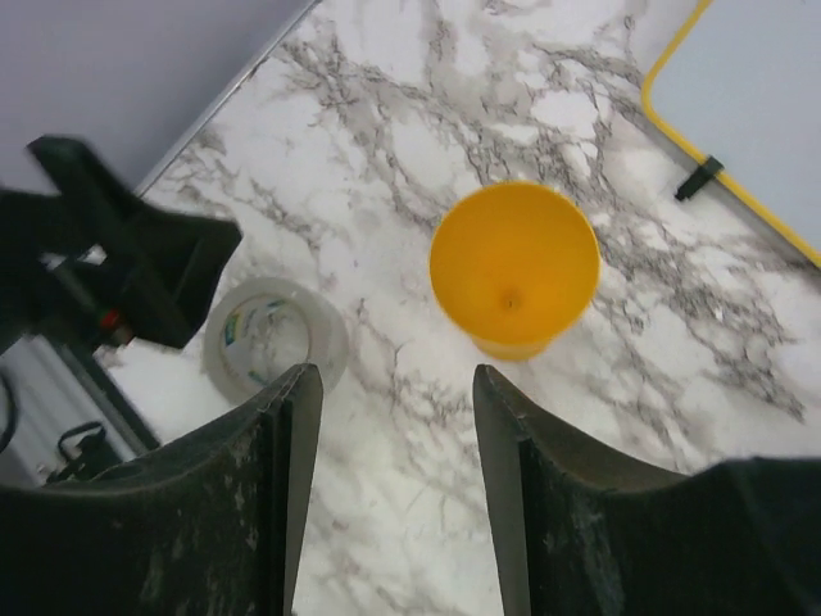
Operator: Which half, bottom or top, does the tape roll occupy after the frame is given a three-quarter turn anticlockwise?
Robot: Top.
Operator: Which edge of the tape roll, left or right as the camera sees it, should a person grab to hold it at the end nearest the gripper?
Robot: Right.
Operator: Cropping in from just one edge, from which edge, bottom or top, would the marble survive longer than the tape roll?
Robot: Bottom.
